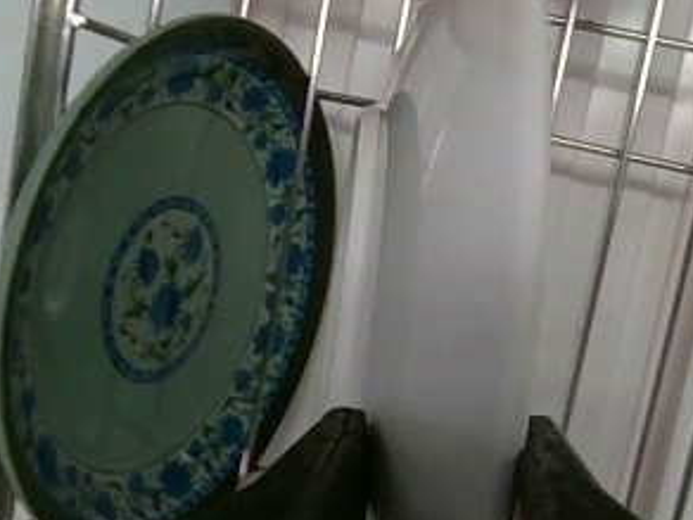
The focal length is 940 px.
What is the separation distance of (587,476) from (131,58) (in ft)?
0.508

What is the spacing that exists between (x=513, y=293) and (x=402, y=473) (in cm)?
3.3

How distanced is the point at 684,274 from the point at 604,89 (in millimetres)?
72

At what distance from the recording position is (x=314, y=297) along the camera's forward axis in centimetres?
33.6

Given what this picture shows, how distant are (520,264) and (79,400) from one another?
159 millimetres

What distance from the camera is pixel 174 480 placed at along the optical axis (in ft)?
0.955

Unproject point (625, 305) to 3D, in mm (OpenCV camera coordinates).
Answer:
(101, 16, 328)

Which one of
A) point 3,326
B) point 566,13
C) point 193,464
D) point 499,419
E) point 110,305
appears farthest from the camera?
point 566,13

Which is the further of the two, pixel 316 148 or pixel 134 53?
pixel 316 148

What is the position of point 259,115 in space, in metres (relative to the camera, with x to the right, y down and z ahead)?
(-0.025, -0.043, 0.293)

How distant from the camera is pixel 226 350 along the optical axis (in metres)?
0.313

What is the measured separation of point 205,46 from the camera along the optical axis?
10.05 inches

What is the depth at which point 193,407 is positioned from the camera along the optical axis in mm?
301

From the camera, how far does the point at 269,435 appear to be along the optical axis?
0.327 meters

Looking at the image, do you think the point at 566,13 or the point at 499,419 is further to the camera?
the point at 566,13

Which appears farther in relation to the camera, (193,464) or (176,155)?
(193,464)

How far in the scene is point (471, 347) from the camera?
0.130 metres

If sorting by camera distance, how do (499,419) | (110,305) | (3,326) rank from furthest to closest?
(110,305), (3,326), (499,419)

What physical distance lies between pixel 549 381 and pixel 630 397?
0.030 metres

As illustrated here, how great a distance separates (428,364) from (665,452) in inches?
9.05

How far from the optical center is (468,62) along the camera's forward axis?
0.141 m

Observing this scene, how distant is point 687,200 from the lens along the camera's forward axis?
1.062 feet

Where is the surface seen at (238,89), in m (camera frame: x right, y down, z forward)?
(-0.030, -0.049, 0.281)
